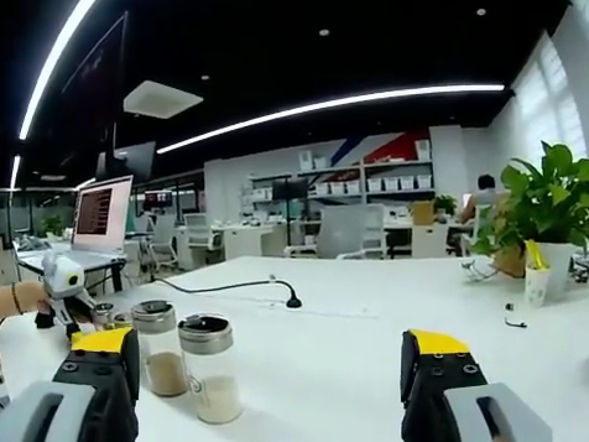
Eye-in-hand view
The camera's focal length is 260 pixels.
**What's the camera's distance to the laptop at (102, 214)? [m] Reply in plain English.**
The camera is 0.70 m from the laptop at (102, 214).

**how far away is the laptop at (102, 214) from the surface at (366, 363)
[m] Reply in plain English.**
The distance is about 0.86 m.

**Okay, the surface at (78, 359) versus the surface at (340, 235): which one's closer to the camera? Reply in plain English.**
Looks like the surface at (78, 359).

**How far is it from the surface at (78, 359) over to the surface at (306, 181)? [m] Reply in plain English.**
They're about 4.25 m apart.

